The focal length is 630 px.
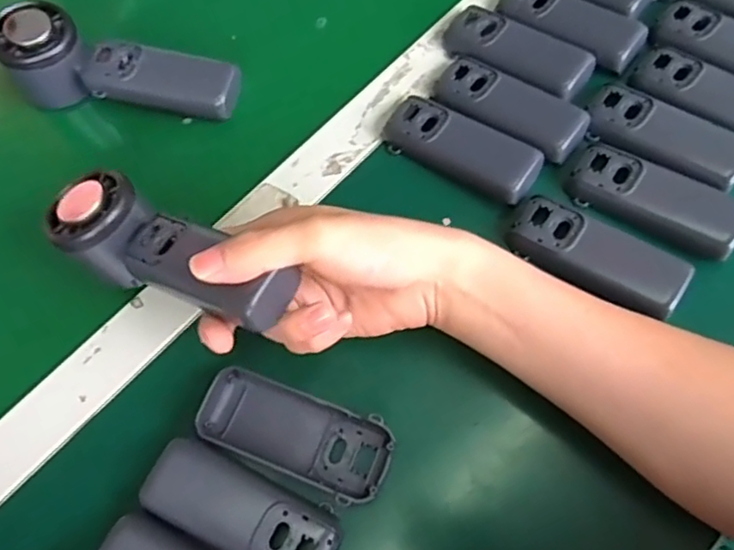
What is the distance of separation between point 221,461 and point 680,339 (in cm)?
24.4

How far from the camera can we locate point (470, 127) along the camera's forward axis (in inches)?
16.09

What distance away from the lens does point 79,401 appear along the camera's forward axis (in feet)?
1.235

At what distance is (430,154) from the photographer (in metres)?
0.412

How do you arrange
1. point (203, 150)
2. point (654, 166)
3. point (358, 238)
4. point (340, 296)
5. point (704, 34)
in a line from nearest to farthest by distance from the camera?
point (358, 238) < point (340, 296) < point (654, 166) < point (704, 34) < point (203, 150)

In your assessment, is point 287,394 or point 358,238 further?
point 287,394

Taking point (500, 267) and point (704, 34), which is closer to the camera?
point (500, 267)

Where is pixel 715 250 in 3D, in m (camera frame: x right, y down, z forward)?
(0.206, -0.014, 0.365)

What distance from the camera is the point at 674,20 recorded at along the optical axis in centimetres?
43.4

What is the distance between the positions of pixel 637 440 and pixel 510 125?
21.3cm

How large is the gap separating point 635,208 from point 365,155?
0.583 feet

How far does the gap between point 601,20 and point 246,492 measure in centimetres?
38.7

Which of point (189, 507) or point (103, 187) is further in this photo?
point (103, 187)

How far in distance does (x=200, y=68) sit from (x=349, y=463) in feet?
0.942

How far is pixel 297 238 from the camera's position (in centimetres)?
30.1

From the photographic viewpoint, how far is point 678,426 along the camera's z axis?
11.48 inches

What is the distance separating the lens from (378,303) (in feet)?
1.112

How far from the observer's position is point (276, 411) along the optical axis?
14.18 inches

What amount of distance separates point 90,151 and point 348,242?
1.016 ft

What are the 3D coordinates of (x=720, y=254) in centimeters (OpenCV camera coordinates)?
(20.8, -1.2, 36.4)

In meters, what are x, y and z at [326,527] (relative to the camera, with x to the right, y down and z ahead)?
(-0.021, 0.132, 0.328)

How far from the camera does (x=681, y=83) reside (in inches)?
16.19

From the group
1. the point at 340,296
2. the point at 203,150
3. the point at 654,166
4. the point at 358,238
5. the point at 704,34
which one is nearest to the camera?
the point at 358,238
